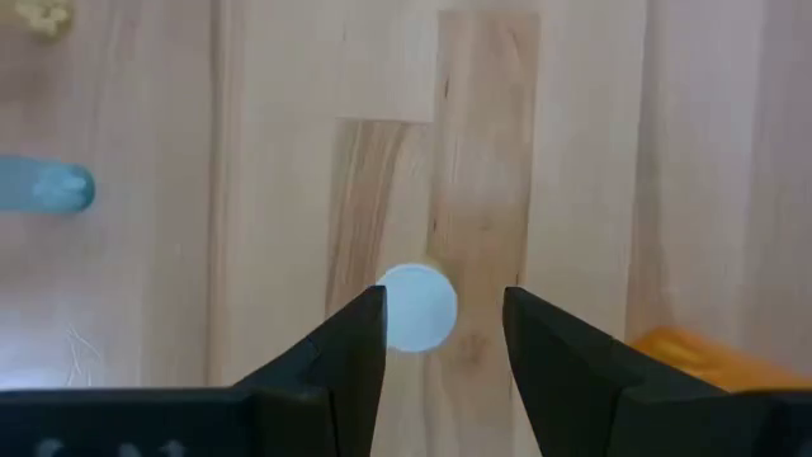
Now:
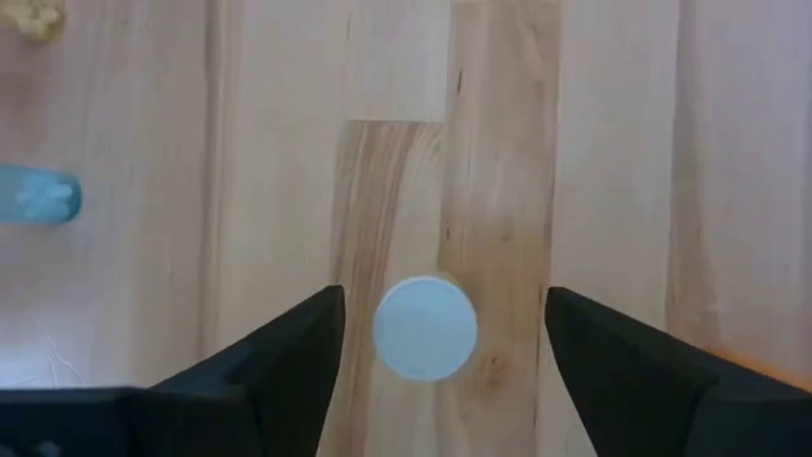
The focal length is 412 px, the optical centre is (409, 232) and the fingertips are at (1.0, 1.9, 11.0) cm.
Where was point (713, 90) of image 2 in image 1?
[674, 96]
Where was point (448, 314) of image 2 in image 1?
[432, 298]
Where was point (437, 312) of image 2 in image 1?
[422, 297]
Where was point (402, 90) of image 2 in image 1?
[392, 92]
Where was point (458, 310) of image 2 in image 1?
[441, 294]
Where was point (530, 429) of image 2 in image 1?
[507, 401]
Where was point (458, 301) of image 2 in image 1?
[442, 286]
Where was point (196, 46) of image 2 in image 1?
[200, 46]
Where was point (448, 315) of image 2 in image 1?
[432, 299]
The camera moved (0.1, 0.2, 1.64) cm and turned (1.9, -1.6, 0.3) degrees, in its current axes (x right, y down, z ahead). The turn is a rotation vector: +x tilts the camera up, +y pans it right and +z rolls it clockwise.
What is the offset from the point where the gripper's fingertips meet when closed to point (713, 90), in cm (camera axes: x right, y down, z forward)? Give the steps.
In image 1: (674, 96)
Lens distortion: small
Corrected for the turn = (674, 96) rotated by (-1.9, 1.6, -0.3) degrees = (687, 107)
Shift in x = 687 − 713 = -26 px
Pixels from centre = 687 − 409 = 278 px
Depth = (focal length × move right − pixels from centre × move ahead) / shift = (412 × 0.1 − 278 × 1.64) / (-26) = (41.2 − 455.92) / (-26) = -414.72 / (-26) = 16.0 cm
Right of the camera ≈ 12.0 cm
Down from the camera ≈ -5.6 cm
Offset = (right, down, depth) − fingertips = (12.0, -5.6, 16.0) − (1.0, 1.9, 11.0) = (11.0, -7.5, 5.0) cm
Between the fingers? no
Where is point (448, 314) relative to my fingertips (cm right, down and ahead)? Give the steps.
In image 1: (432, 298)
Lens distortion: small
Corrected for the turn = (432, 298) rotated by (-1.9, 1.6, -0.3) degrees = (444, 312)
Shift in x = 444 − 448 = -4 px, too small to triangulate
Depth ≈ 10.3 cm
Right of the camera = (x − centre x) × depth / focal length = (448 − 409) × 10.3 / 412 = 1.0 cm
Down from the camera = (y − centre y) × depth / focal length = (314 − 232) × 10.3 / 412 = 2.1 cm
Offset = (right, down, depth) − fingertips = (1.0, 2.1, 10.3) − (1.0, 1.9, 11.0) = (0.0, 0.2, -0.7) cm
Between the fingers? yes
